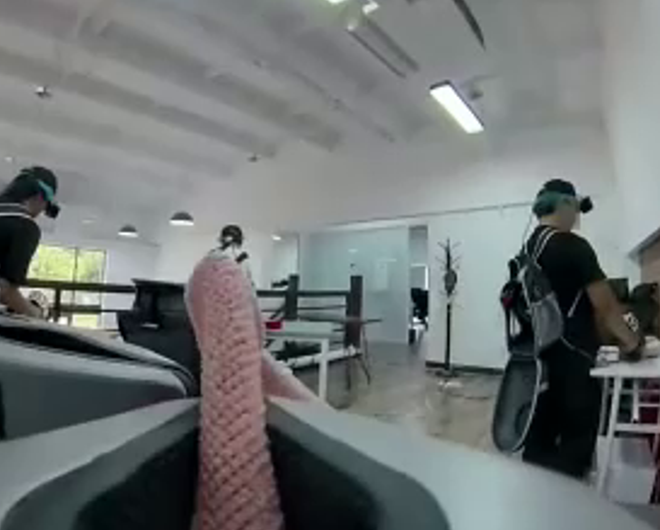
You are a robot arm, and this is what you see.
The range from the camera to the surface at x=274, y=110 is 16 ft.
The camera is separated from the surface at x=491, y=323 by 16 ft.
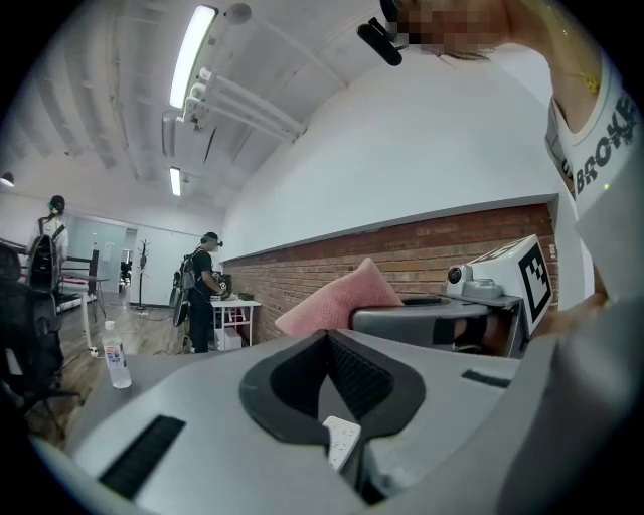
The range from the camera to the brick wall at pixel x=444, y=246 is 2 ft.
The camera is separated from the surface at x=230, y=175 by 9 ft.
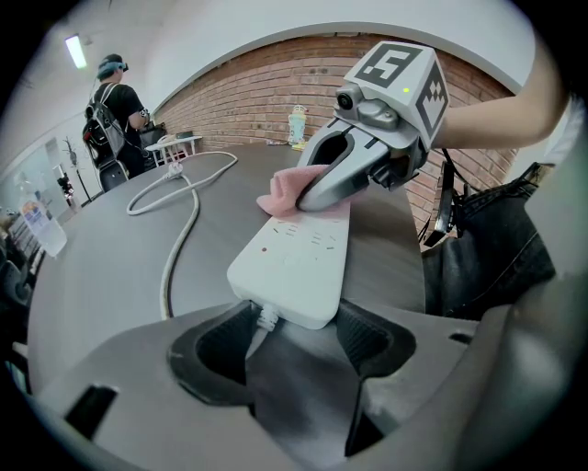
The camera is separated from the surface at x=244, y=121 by 3 ft.
